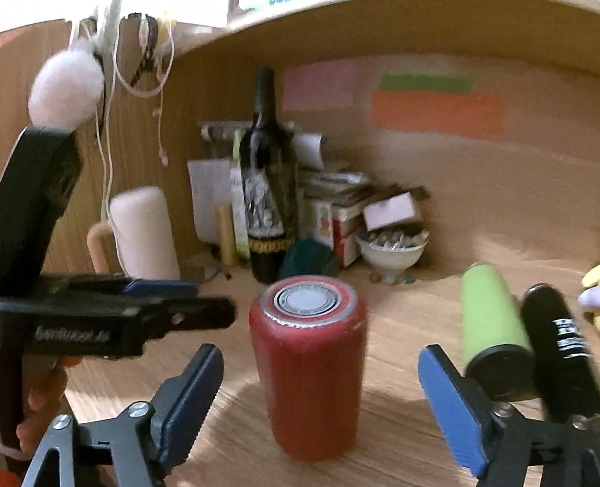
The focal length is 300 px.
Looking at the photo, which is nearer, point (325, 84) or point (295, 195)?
point (295, 195)

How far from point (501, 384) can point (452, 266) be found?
27.9 centimetres

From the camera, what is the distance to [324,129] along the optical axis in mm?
506

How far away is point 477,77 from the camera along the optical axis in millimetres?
322

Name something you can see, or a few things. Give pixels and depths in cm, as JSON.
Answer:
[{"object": "black cylinder", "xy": [565, 353], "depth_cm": 15.8}]

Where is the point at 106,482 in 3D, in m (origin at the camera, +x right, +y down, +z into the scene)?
(-0.155, 0.176, 0.134)

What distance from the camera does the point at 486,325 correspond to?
212mm

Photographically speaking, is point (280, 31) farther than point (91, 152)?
No

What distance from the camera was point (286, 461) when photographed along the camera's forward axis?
0.171 meters

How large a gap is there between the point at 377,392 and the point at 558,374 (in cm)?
16.1

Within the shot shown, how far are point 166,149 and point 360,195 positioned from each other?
0.317m

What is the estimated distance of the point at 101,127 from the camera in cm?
33.3

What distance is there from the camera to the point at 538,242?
13.45 inches

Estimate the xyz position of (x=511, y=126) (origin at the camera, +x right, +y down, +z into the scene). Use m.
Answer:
(0.294, -0.176, 0.319)

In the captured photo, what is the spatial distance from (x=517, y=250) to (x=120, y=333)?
1.596 ft

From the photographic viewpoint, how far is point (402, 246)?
393 millimetres

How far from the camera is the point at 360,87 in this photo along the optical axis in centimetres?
43.7

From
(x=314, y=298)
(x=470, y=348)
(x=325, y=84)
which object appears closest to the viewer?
(x=314, y=298)
